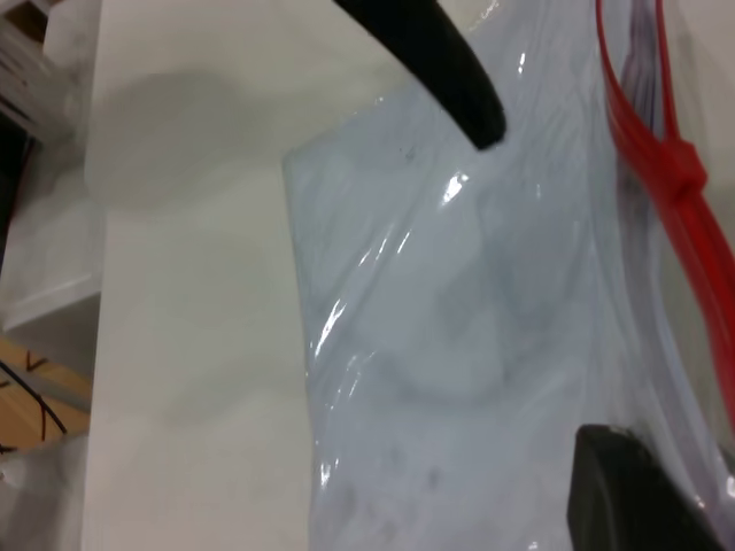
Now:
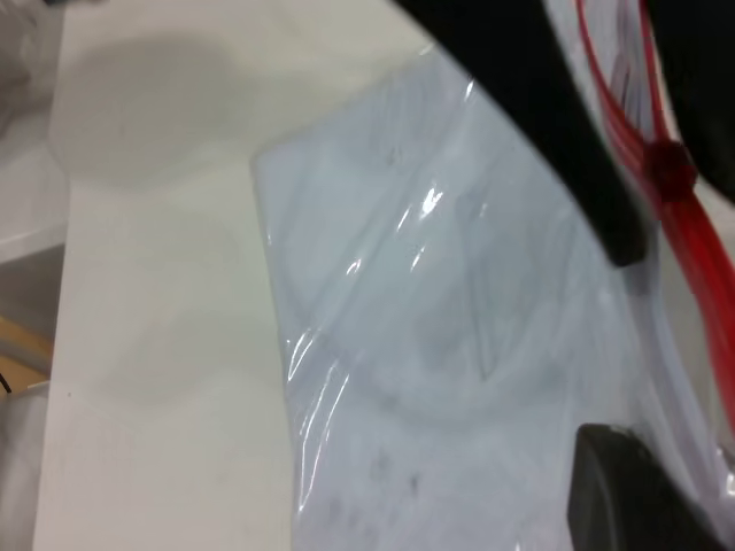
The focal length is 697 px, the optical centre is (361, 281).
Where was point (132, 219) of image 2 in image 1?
[164, 244]
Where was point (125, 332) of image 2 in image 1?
[160, 352]
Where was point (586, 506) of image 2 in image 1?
on the gripper
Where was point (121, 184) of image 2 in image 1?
[152, 212]
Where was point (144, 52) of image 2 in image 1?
[169, 86]
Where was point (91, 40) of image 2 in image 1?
[120, 81]
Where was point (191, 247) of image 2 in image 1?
[220, 265]
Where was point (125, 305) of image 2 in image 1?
[160, 327]
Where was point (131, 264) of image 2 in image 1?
[164, 287]
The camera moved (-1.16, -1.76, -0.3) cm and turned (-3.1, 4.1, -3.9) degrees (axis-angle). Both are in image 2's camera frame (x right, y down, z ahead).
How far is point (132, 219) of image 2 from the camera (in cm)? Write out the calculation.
Match in image 1: (164, 244)
Lens distortion: small
Without the rotation = (164, 244) rotated by (3.1, -4.1, 3.9) degrees = (112, 189)
Parallax in y = 189 - 219 = -30 px
Pixels from centre = 189 - 281 = -92 px
Depth = (focal length * move down - pixels from centre * move ahead) / parallax = (697 * (-1.76) - (-92) * (-0.3)) / (-30) = (-1226.72 - 27.6) / (-30) = -1254.32 / (-30) = 41.8 cm
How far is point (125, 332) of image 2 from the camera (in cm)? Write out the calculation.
Match in image 1: (160, 352)
Lens distortion: small
Without the rotation = (160, 352) rotated by (3.1, -4.1, 3.9) degrees = (102, 300)
Parallax in y = 300 - 332 = -32 px
Pixels from centre = 300 - 281 = 19 px
Depth = (focal length * move down - pixels from centre * move ahead) / parallax = (697 * (-1.76) - 19 * (-0.3)) / (-32) = (-1226.72 - (-5.7)) / (-32) = -1221.02 / (-32) = 38.2 cm
